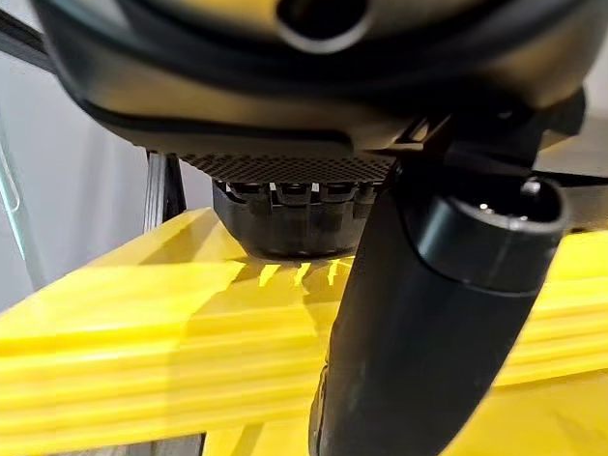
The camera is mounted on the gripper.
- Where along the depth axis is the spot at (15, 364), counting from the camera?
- about 119 mm
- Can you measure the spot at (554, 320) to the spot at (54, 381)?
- about 227 mm
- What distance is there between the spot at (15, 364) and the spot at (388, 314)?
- about 148 mm
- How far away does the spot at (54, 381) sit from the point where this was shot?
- about 119 mm
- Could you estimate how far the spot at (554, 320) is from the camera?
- about 142 mm
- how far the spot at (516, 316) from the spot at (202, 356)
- about 113 mm
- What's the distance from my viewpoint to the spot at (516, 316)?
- about 64 mm
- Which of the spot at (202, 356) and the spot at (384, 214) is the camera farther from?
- the spot at (202, 356)
